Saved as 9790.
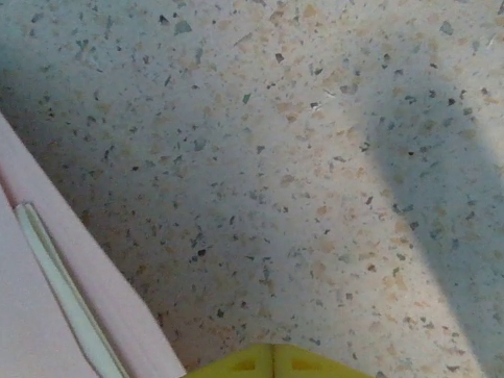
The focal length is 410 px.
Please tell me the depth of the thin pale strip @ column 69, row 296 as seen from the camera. It's 146 millimetres away.
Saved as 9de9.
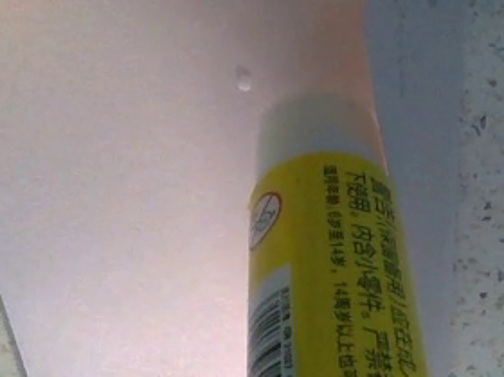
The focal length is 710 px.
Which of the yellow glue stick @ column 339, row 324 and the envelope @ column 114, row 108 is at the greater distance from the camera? The envelope is deeper.
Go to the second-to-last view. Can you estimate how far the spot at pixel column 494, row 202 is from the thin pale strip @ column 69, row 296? Looks like 140 millimetres.
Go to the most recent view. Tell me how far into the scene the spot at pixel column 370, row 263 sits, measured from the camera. I'd estimate 96 millimetres.
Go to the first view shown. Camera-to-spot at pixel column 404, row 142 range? Maybe 109 millimetres.
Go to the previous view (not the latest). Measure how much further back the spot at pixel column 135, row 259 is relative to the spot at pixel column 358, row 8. 26 millimetres.
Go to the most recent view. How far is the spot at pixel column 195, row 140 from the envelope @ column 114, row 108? Roughly 18 millimetres.
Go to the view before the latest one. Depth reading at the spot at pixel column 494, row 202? I'd say 103 millimetres.
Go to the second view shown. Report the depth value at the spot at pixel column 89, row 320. Around 181 millimetres.
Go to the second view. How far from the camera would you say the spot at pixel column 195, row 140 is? Depth: 161 millimetres.
